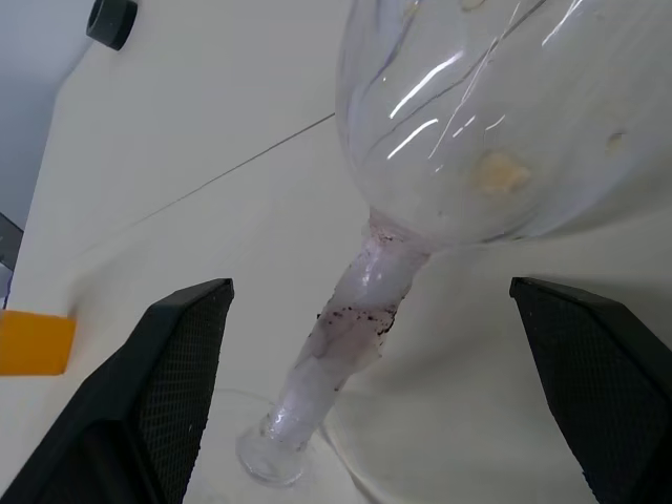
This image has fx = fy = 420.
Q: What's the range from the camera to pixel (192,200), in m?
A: About 0.271 m.
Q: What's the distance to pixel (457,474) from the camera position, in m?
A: About 0.106 m.
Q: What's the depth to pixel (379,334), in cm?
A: About 10.9 cm from the camera.
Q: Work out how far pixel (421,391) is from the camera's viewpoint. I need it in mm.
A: That's 117 mm.
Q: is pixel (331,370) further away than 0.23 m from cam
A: no
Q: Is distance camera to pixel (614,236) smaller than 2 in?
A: no
